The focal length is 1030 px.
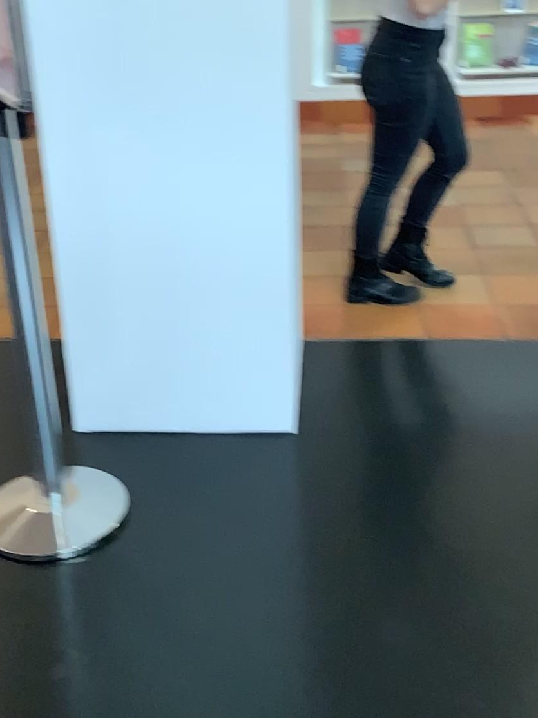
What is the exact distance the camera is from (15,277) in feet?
7.29

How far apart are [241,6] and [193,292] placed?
734 mm

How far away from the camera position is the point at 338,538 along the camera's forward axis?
242 cm

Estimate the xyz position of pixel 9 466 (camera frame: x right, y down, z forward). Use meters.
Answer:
(-0.68, 0.28, 2.72)

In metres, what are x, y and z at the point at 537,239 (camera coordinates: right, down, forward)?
(1.05, -0.47, 4.04)

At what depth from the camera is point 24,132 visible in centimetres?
210

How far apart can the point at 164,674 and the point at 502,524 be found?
88 centimetres

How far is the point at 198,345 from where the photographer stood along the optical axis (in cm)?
271

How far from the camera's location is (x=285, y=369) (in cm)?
277

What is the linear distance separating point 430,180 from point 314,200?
131 cm

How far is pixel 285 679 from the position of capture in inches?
80.3

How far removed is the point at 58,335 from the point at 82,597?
2.27 feet

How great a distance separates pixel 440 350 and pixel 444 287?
443 millimetres

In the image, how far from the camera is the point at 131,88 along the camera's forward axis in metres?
2.40

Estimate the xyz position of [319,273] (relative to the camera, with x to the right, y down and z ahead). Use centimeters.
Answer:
(19, -32, 382)

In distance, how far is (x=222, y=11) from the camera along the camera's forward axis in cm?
230

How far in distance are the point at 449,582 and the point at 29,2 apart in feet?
5.27

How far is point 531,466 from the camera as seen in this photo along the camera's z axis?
2668 mm
